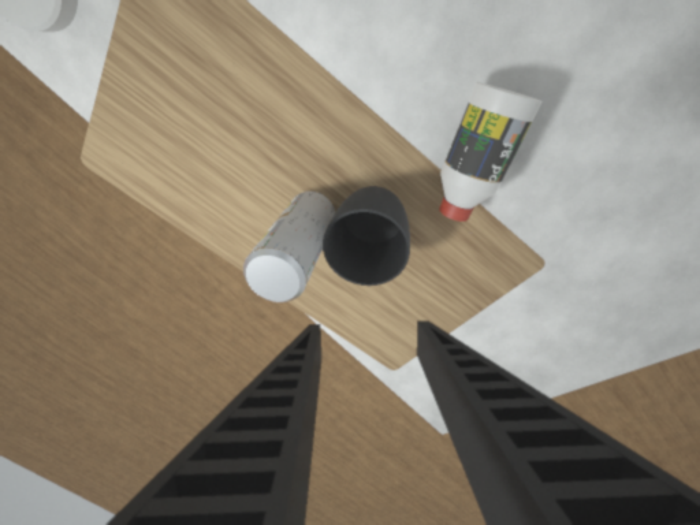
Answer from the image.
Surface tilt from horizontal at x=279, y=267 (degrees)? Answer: 1
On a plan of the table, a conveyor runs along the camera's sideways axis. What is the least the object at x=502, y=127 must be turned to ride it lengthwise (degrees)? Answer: 77
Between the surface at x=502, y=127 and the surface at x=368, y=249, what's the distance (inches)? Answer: 7.0
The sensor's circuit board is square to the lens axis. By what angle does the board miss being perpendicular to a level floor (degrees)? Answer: 57
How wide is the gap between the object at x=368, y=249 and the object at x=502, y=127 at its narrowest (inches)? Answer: 1.2
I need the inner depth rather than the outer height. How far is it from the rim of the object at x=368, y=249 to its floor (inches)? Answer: 2.9
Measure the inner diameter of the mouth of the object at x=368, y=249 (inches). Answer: 3.0
